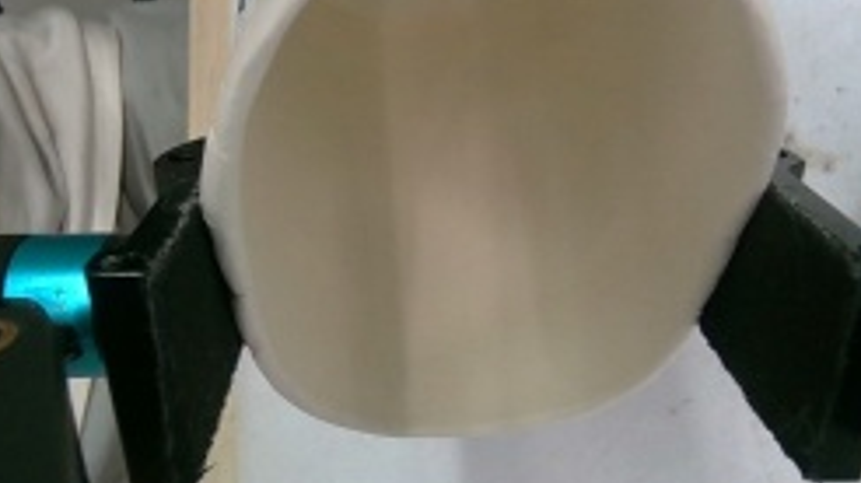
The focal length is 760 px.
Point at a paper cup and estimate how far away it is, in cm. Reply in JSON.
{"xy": [495, 145], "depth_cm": 13.1}
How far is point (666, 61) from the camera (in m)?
0.096
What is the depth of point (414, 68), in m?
0.141
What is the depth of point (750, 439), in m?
0.204
